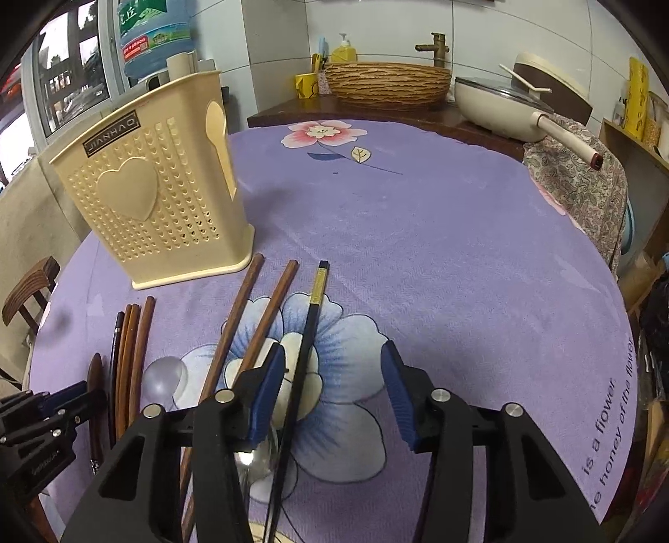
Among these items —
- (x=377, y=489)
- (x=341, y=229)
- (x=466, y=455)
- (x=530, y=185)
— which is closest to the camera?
(x=466, y=455)

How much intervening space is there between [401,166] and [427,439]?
322mm

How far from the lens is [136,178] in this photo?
4.78 inches

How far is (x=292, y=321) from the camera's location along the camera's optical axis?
168 mm

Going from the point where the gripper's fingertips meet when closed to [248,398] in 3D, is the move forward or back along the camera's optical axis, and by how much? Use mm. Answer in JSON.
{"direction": "back", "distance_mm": 52}

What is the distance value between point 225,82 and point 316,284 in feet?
2.929

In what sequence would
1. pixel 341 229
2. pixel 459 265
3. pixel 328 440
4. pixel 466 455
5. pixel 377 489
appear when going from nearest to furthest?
pixel 466 455, pixel 377 489, pixel 328 440, pixel 459 265, pixel 341 229

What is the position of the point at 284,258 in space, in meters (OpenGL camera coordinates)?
(-0.041, 0.019, -0.209)

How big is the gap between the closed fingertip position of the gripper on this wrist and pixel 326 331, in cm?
3.3

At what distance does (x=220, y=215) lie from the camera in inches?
6.50

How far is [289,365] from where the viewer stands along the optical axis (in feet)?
0.487

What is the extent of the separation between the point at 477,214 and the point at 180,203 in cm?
26.4

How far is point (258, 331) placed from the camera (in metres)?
0.160

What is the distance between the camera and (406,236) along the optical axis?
0.702 feet

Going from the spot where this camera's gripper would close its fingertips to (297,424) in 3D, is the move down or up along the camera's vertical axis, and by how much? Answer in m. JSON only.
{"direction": "down", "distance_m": 0.041}

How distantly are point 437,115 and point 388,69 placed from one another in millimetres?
187

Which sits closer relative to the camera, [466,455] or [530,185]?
[466,455]

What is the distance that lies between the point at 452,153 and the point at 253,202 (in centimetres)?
30.5

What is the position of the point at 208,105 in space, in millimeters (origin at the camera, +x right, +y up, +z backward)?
(-78, 110, -118)

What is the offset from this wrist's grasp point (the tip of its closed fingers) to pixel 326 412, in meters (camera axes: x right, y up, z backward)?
(-0.005, -0.035, 0.002)

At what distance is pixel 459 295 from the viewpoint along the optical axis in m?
0.167

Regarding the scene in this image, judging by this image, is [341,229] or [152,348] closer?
[152,348]

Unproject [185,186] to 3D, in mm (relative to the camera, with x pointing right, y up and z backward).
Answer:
(-96, 62, -138)

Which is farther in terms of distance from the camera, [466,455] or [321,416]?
[321,416]

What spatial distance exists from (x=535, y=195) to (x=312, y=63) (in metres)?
1.012

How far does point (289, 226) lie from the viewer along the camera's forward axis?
0.776ft

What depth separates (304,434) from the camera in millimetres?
120
